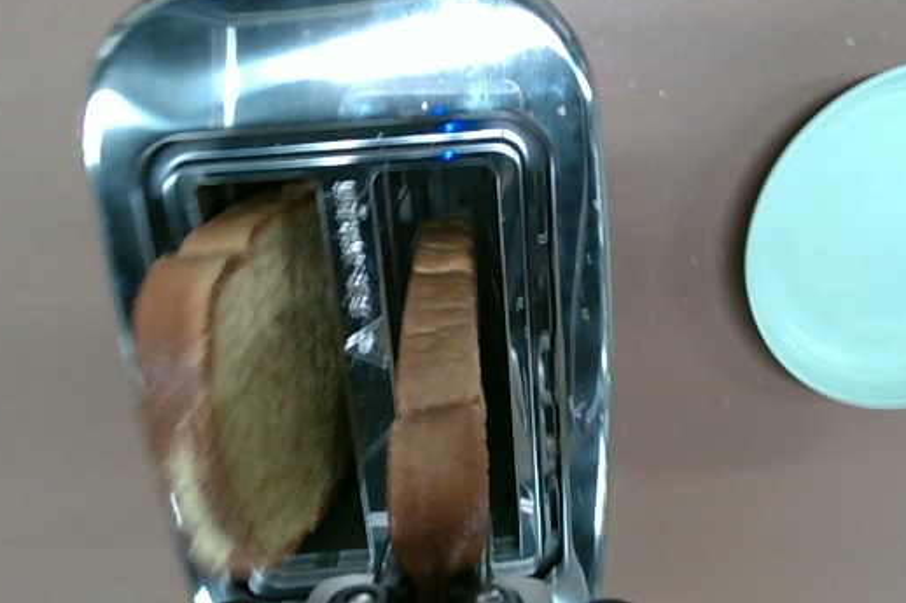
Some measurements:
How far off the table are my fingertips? 0.238 meters
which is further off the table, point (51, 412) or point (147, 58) Point (147, 58)
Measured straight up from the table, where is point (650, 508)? 0.000 meters
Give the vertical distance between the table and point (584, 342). 0.181 meters
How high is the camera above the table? 0.376 meters
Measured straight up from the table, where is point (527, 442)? 0.182 meters
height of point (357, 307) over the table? 0.181 meters
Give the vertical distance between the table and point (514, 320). 0.181 meters
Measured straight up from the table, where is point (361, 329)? 0.181 meters
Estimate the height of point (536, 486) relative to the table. 0.182 meters
